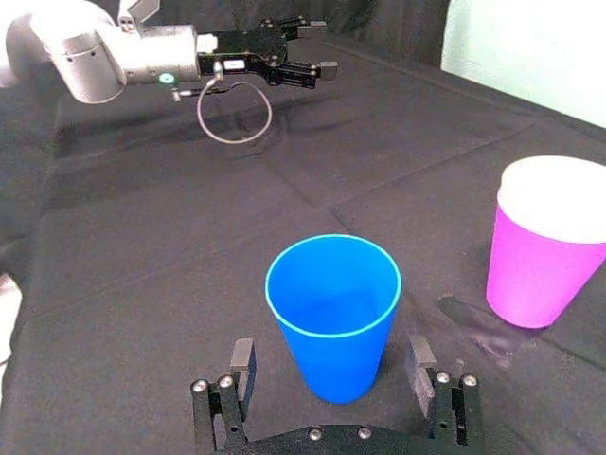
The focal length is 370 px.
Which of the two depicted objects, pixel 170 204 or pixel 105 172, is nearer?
pixel 170 204

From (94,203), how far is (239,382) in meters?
0.325

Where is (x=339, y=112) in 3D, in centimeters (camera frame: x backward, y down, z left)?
(-51.7, -16.8, -4.6)

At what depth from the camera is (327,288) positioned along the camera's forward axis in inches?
8.59

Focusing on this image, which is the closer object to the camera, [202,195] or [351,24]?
[202,195]

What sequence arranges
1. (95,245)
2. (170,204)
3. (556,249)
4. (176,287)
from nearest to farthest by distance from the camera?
(556,249)
(176,287)
(95,245)
(170,204)

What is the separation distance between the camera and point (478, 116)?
471 mm

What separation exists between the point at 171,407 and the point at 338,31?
879mm

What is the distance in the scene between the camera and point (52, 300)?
0.960 ft

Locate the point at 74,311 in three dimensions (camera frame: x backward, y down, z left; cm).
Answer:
(-28.2, 5.9, 17.7)

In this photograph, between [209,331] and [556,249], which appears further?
[209,331]

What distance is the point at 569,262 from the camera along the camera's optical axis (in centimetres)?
18.7

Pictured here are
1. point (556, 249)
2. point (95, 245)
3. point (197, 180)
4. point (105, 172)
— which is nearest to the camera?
point (556, 249)

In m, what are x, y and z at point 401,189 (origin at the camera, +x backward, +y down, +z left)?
(-0.367, -0.044, -0.094)

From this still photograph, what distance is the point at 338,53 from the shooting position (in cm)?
72.9

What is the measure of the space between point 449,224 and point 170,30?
337mm

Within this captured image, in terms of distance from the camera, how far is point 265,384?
8.86 inches

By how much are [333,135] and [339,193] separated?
5.10 inches

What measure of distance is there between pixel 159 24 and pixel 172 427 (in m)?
0.782

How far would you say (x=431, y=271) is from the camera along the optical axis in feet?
0.927

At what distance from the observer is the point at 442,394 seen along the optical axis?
14.6cm

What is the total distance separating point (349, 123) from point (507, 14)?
1.741 ft

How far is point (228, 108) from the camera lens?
1.839 ft
